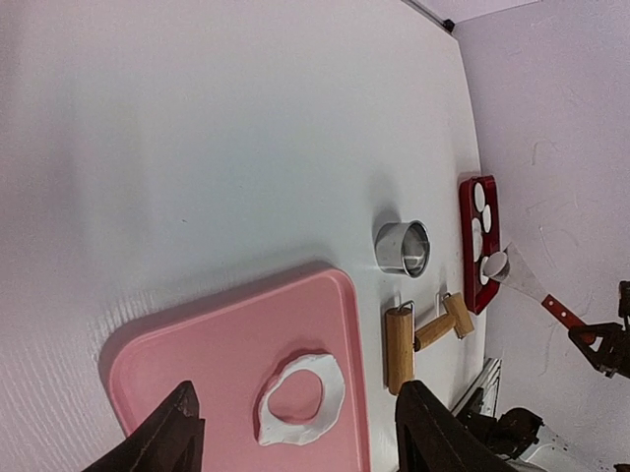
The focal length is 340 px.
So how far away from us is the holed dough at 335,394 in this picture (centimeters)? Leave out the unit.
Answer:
29.6
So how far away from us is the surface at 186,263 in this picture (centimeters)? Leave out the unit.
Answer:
21.2
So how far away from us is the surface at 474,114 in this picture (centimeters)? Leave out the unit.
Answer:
60.4
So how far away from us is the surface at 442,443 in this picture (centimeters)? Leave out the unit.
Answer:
6.3
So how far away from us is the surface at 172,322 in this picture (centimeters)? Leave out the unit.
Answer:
19.7
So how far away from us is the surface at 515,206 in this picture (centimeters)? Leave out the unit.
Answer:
57.6
